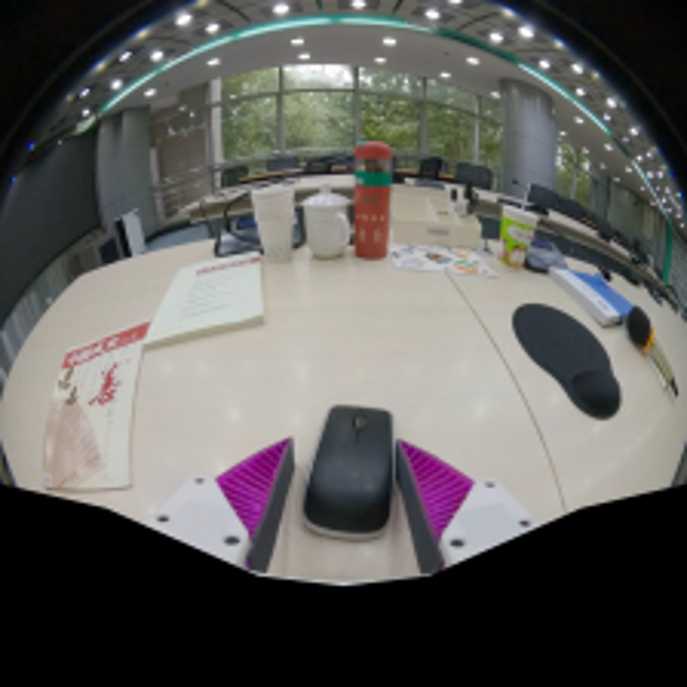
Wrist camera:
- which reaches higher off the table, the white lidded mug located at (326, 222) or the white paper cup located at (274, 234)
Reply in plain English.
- It's the white lidded mug.
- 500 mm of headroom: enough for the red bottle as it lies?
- yes
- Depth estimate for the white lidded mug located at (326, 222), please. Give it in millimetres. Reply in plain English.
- It's 435 mm away.
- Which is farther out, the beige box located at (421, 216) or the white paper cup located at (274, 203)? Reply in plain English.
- That's the beige box.
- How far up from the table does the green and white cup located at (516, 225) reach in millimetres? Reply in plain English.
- It's 133 mm tall.
